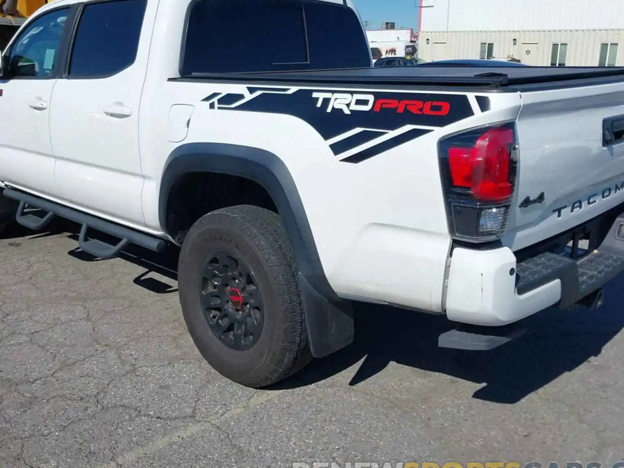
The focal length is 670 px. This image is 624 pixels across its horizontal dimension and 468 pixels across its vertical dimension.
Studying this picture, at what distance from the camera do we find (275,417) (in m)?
3.21

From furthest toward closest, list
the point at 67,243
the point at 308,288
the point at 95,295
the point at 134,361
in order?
the point at 67,243 > the point at 95,295 > the point at 134,361 > the point at 308,288

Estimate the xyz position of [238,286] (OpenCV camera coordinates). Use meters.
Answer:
(-0.37, 0.26, 3.38)

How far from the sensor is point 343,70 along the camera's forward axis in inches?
181

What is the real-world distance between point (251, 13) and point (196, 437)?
99.1 inches

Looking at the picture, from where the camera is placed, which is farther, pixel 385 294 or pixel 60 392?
pixel 60 392

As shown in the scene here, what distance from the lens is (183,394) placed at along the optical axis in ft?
11.2

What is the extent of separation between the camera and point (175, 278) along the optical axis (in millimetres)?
5101

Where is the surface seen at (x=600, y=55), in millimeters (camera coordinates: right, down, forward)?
(12293, -7601, 28315)

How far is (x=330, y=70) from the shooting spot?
461 centimetres

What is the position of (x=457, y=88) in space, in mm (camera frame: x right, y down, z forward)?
(558, -559, 2545)

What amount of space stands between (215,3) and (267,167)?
1393mm

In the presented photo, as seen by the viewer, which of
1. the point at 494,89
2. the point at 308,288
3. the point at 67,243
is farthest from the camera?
the point at 67,243

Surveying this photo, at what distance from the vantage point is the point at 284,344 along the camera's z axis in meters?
3.15

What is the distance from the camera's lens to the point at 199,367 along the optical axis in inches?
145

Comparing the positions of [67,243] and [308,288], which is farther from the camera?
[67,243]

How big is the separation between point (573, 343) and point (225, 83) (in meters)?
2.53

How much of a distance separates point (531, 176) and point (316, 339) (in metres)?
1.18

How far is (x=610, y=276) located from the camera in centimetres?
325

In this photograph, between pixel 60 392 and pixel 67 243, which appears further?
pixel 67 243

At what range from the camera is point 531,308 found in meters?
2.71

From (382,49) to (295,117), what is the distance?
1774 inches

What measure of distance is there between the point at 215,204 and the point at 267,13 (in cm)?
131
